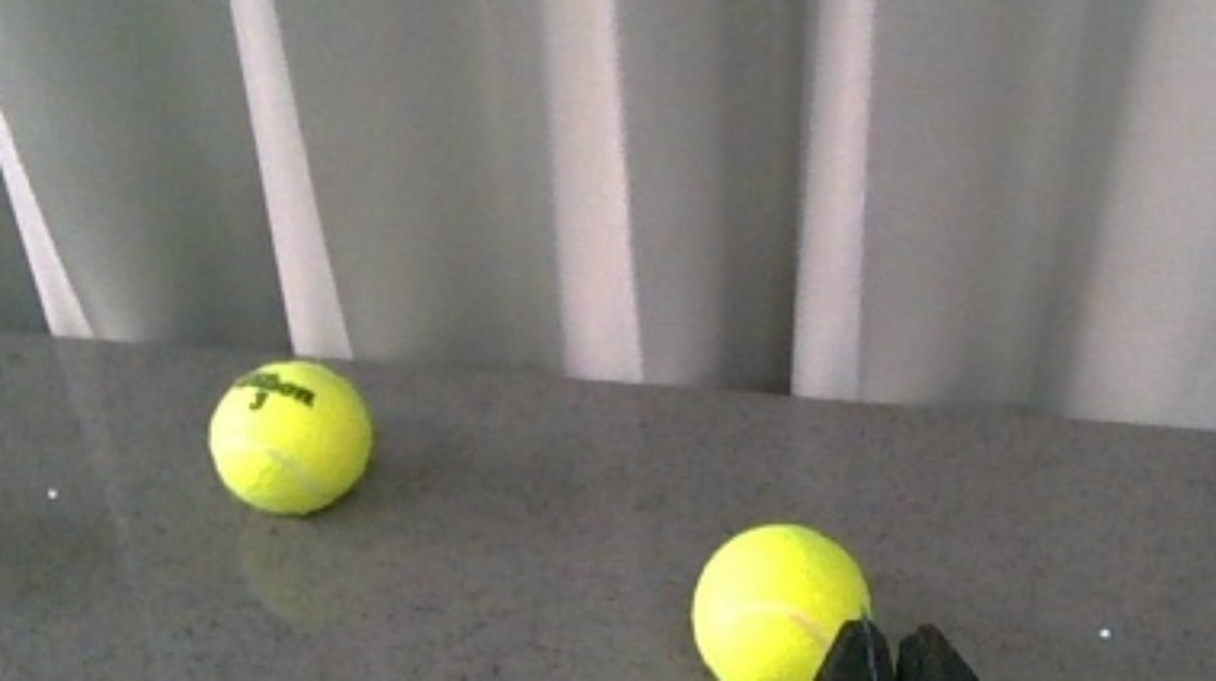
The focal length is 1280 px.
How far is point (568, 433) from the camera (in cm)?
64.2
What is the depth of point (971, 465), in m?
0.630
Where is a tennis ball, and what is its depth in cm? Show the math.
Pixel: (292, 436)
Opposite edges: (209, 438), (369, 438)
Size in the image = 369 − 209 = 160 px
True size ≈ 6.7 cm
Depth = focal length × true size ÷ size in the image = 1280 × 6.7 ÷ 160 = 53.6 cm
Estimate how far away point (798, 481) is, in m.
0.612
